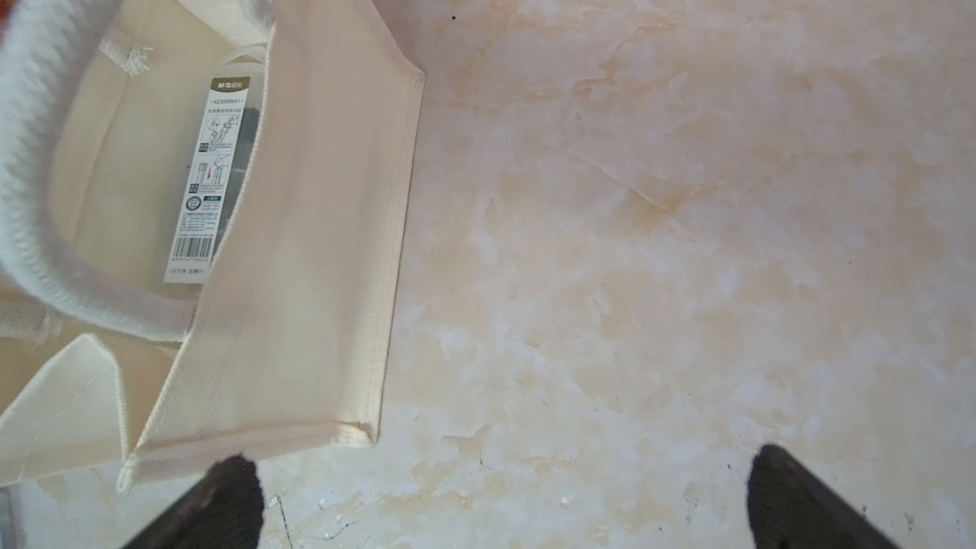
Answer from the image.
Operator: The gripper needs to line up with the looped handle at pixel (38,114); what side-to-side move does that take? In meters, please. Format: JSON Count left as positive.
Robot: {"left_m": 0.083}
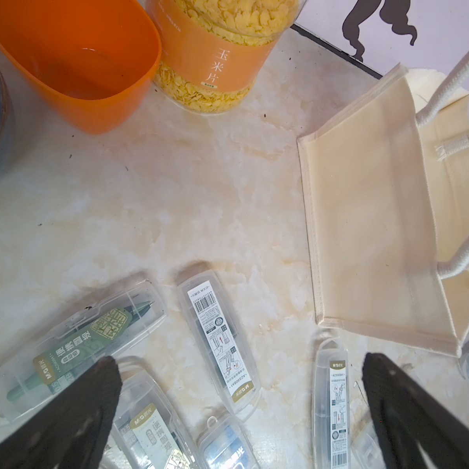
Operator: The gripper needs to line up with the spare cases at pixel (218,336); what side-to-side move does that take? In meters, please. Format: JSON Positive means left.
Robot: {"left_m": 0.019}
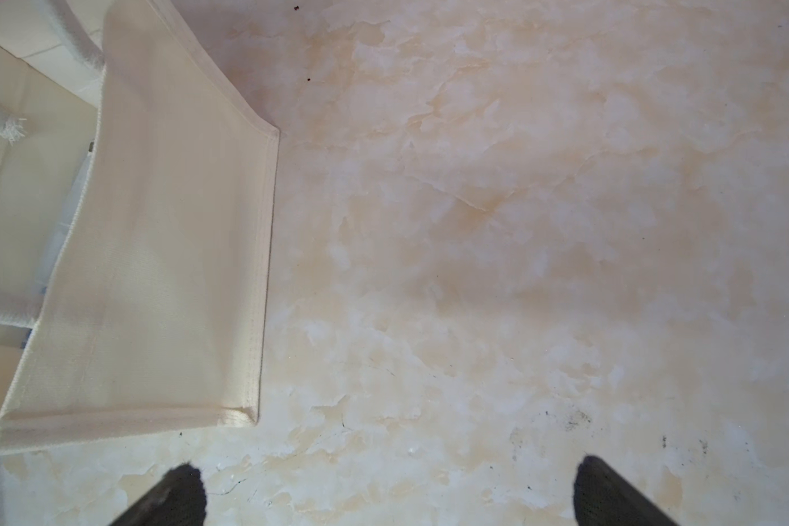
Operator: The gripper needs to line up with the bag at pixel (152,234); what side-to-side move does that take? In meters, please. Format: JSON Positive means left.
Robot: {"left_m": 0.132}
